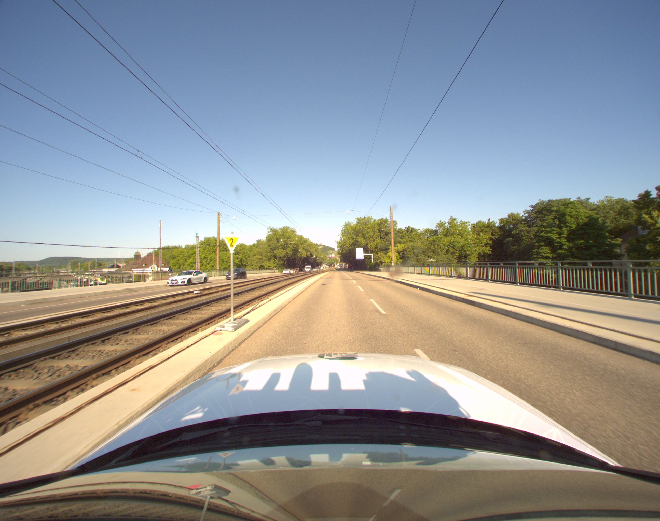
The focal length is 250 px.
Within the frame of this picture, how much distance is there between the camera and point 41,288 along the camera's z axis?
1705 cm

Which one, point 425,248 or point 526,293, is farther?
point 425,248

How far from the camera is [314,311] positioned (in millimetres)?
7512

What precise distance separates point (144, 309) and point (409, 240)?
57533 mm

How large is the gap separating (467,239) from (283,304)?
5357cm

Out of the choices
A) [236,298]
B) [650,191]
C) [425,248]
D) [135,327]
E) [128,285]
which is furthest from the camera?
[425,248]

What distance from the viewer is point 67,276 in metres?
18.6

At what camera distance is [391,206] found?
42.8 meters

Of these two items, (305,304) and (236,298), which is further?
(236,298)

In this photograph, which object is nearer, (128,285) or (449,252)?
(128,285)

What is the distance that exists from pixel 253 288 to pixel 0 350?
9.67m

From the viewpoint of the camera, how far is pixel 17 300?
12435 millimetres

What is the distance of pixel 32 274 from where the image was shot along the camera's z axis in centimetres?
1656

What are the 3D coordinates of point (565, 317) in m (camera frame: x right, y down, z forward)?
(5.21, 1.30, 5.57)

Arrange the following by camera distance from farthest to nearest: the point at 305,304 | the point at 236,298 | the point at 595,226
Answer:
1. the point at 595,226
2. the point at 236,298
3. the point at 305,304

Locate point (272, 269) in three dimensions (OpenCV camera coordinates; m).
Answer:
(-19.44, 3.32, 77.34)

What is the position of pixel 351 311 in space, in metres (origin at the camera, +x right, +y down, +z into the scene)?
(0.53, 1.57, 7.54)

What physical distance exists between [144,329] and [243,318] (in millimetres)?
2463

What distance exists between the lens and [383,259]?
54.0 m

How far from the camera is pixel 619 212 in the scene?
1743 inches

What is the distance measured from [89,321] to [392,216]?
1610 inches

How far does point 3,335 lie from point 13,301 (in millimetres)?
10528

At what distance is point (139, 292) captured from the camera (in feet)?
56.0
